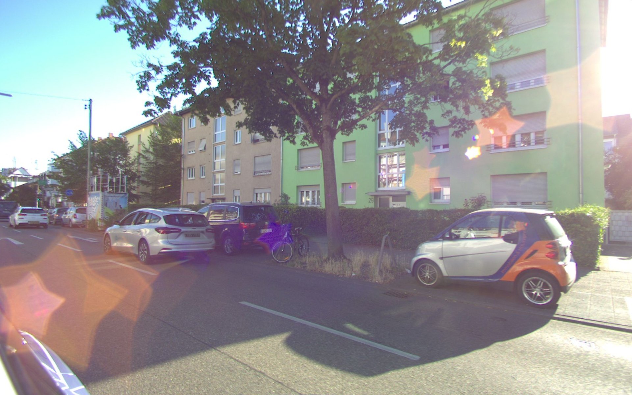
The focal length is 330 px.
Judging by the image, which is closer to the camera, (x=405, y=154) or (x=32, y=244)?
(x=32, y=244)

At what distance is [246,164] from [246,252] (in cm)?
1987

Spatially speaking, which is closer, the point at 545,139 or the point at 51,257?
the point at 51,257

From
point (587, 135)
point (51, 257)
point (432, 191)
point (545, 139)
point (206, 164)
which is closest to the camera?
point (51, 257)

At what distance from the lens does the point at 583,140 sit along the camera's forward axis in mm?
13820

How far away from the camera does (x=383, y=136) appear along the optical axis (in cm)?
2042

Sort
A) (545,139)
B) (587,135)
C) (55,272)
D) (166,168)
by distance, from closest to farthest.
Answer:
(55,272), (587,135), (545,139), (166,168)

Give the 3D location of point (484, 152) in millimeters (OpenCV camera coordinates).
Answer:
(8606, -2127, 16344)

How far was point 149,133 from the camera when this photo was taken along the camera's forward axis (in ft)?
142

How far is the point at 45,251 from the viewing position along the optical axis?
1183 centimetres

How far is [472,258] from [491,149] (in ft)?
41.4

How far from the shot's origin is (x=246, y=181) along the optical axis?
29304 millimetres

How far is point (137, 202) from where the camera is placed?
43903mm

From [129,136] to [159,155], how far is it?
1482 centimetres

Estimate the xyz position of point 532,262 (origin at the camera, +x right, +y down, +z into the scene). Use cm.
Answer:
(356, 103, 528)

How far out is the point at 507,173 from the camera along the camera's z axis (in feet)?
51.2

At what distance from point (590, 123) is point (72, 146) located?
47401 millimetres

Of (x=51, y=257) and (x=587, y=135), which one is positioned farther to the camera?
(x=587, y=135)

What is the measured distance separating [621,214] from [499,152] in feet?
16.9

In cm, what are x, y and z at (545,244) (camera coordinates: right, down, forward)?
(374, 75, 523)

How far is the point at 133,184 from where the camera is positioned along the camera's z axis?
42.7 metres

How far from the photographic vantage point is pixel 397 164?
75.4 feet

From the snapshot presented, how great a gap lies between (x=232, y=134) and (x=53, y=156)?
21.9 meters
